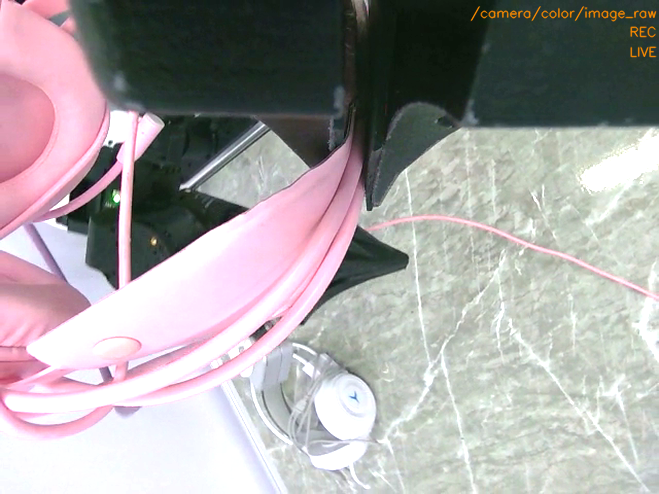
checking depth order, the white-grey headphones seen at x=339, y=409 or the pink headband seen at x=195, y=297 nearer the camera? pink headband
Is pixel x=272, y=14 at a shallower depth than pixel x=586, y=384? Yes
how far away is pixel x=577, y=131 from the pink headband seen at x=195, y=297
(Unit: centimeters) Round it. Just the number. 48
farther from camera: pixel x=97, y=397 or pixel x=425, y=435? pixel x=425, y=435
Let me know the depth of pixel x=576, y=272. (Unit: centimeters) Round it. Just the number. 46
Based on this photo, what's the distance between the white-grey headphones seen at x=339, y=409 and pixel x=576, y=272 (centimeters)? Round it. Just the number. 35
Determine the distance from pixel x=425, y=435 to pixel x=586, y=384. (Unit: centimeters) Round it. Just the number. 23
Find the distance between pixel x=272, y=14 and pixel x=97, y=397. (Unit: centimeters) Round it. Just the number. 10
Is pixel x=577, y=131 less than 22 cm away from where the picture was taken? No
